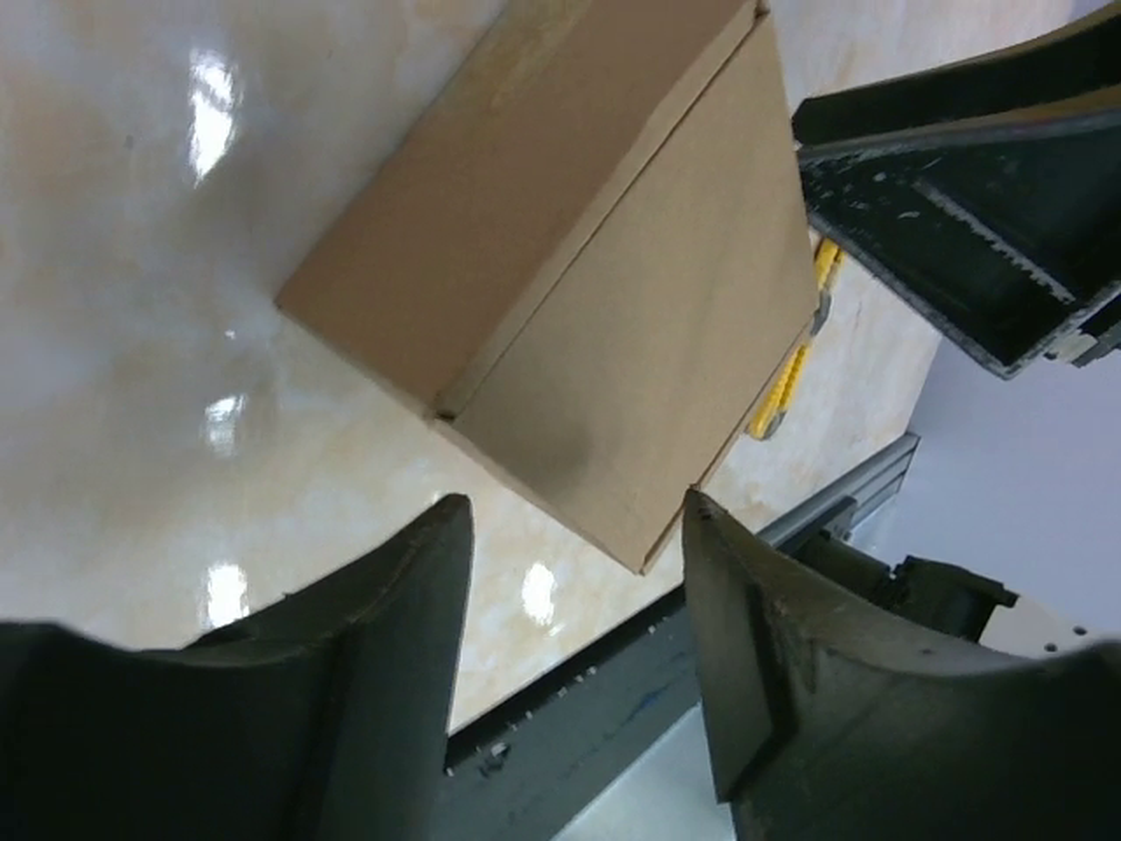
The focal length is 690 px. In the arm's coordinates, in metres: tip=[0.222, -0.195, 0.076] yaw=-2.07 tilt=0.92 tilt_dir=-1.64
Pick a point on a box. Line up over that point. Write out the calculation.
Box: pixel (570, 270)
Going straight down, the gripper lands at: (559, 501)
Gap right in the picture ≈ 0.001 m
Gap up in the picture ≈ 0.052 m
Picture right, in the arm's axes = (cos(yaw), sin(yaw)) = (cos(-2.07), sin(-2.07)) = (-0.479, -0.878)
Picture up, in the arm's axes = (-sin(yaw), cos(yaw)) = (0.878, -0.479)
Move = gap right × picture right + gap up × picture up = 0.001 × (-0.479, -0.878) + 0.052 × (0.878, -0.479) = (0.045, -0.026) m
New position = tip + move = (0.222, -0.195) + (0.045, -0.026) = (0.267, -0.221) m
Distance to move = √(0.045² + (-0.026)²) = 0.052 m
Lined up before moving (within 0.02 m)? 0.052 ≥ 0.02, so no
